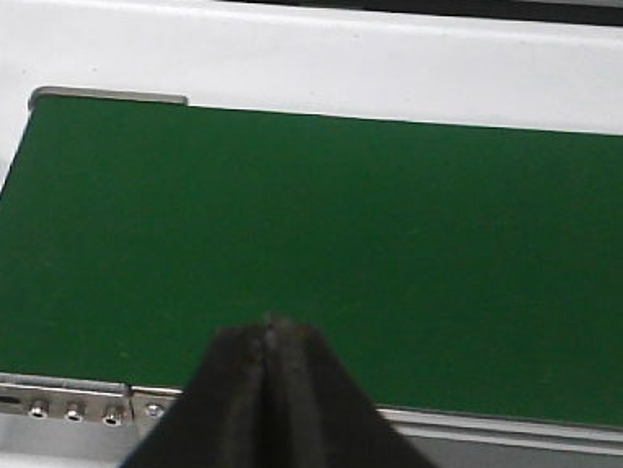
Laterally, the green conveyor belt lies away from the gripper tips by 0.14 m right.
The fingertips would draw level with the green conveyor belt after a forward move of 0.21 m.
